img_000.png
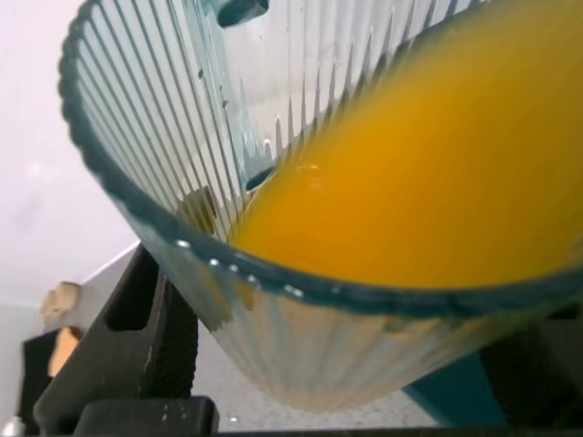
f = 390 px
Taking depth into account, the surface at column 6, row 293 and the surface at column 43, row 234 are 308 millimeters apart.
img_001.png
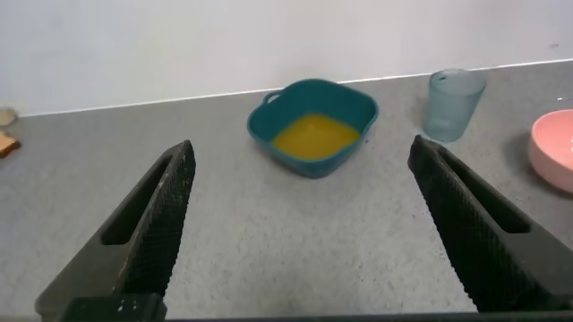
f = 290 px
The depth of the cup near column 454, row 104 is 474 millimeters.
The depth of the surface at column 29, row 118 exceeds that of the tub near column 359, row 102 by 320 millimeters.
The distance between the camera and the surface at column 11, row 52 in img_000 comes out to 401 millimeters.
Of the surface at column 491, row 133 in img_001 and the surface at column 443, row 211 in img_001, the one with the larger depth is the surface at column 491, row 133 in img_001.
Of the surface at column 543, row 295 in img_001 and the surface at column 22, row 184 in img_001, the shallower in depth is the surface at column 543, row 295 in img_001.
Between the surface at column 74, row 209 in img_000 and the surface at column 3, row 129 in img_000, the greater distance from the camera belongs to the surface at column 74, row 209 in img_000.
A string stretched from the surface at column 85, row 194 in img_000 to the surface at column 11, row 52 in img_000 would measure 243 millimeters.
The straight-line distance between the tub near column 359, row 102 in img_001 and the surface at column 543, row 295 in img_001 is 534 millimeters.
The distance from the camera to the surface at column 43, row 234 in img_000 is 690 millimeters.
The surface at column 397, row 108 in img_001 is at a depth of 624 millimeters.
